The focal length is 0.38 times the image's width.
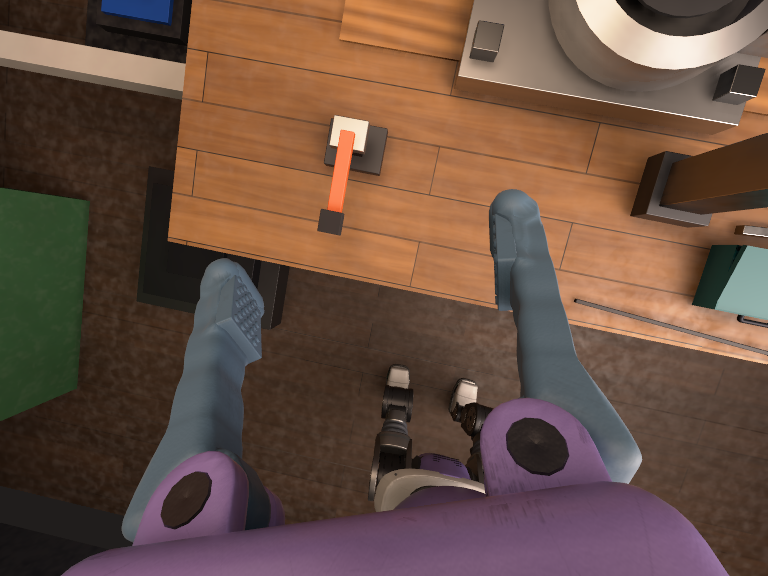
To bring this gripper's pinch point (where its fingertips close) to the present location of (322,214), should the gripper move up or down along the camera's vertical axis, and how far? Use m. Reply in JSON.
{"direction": "up", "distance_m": 0.130}

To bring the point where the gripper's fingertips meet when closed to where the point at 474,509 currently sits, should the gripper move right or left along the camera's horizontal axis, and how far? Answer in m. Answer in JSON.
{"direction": "right", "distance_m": 0.019}

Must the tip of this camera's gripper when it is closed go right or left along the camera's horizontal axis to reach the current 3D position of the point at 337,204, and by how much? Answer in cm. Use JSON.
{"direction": "left", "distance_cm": 8.6}

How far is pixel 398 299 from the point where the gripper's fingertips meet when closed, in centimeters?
140.4

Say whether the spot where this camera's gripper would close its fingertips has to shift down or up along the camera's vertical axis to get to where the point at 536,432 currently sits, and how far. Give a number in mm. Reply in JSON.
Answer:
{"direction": "down", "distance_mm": 39}

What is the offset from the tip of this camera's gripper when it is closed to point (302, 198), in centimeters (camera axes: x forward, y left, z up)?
(62.6, 18.8, 20.0)

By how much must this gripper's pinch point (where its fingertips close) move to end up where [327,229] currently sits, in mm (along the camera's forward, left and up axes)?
(494, 105, 101)

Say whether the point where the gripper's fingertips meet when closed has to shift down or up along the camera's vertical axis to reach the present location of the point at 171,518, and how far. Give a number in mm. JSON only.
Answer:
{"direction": "down", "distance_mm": 56}

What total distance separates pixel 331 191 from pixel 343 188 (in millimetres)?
25

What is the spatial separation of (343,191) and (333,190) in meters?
0.020

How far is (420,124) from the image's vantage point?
2.370 ft

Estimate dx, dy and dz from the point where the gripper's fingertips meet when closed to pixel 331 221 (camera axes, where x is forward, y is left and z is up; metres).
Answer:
(0.492, 0.096, 0.117)

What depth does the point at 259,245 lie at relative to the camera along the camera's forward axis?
782 millimetres

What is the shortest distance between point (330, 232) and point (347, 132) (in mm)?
196

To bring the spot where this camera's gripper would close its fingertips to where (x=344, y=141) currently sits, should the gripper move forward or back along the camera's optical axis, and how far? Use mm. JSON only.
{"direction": "forward", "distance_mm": 487}

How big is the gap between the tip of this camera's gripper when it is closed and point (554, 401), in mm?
92

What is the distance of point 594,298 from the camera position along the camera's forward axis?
2.446ft

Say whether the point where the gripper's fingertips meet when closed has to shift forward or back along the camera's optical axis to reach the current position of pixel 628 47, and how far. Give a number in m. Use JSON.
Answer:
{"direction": "forward", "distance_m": 0.402}

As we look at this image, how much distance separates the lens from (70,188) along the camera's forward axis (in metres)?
1.573

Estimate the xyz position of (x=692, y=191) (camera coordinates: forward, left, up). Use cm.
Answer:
(59.1, -57.4, 18.0)
